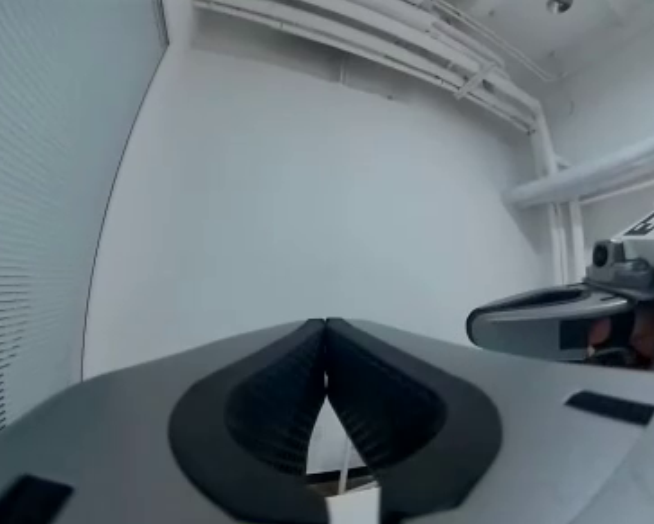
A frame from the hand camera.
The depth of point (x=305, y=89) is 61.6 in.
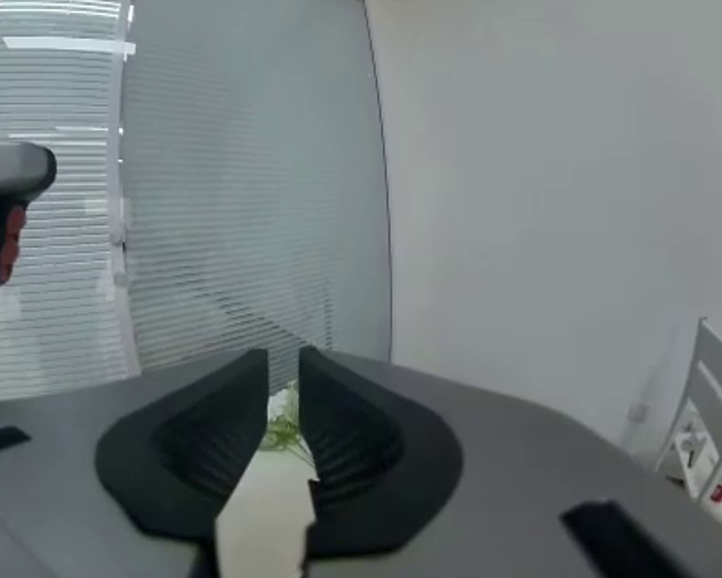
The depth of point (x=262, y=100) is 28.7 in.
